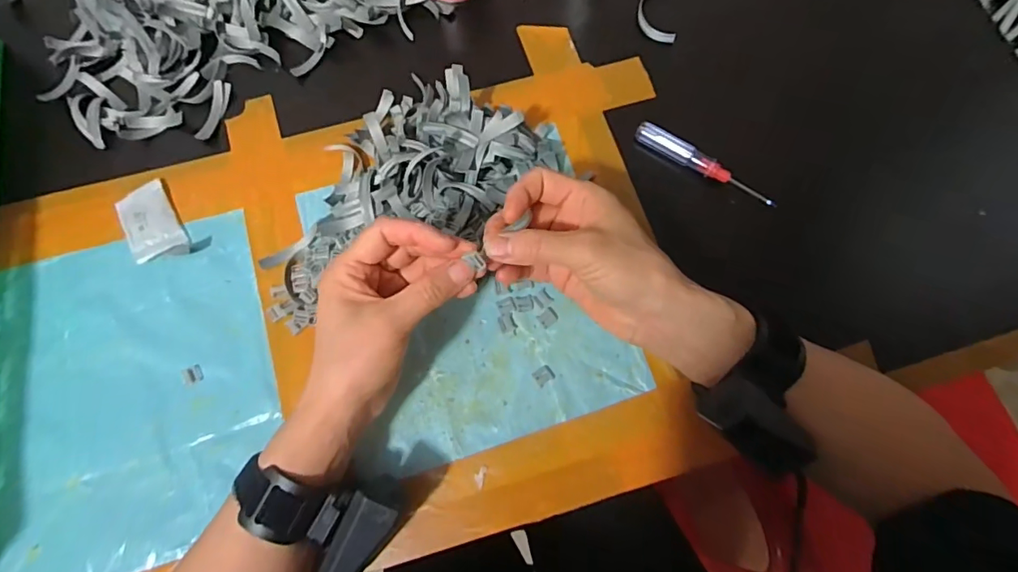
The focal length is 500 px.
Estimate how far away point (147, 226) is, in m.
0.396
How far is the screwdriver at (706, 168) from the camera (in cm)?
40.0
